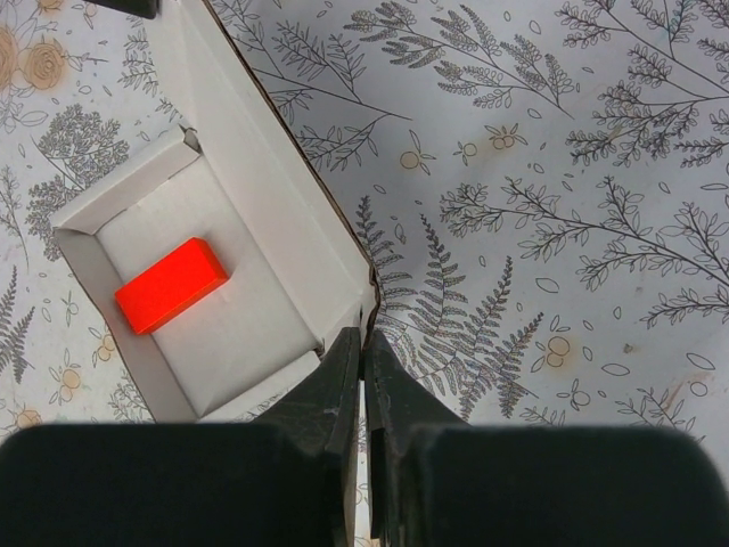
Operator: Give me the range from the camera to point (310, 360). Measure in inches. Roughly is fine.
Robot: 9 inches
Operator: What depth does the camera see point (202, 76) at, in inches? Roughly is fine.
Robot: 7 inches
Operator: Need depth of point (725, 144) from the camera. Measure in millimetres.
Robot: 194 millimetres
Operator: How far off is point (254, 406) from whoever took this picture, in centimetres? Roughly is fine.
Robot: 24 centimetres
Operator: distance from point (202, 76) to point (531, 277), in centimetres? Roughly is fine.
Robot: 15 centimetres
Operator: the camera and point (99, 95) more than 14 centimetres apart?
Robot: Yep
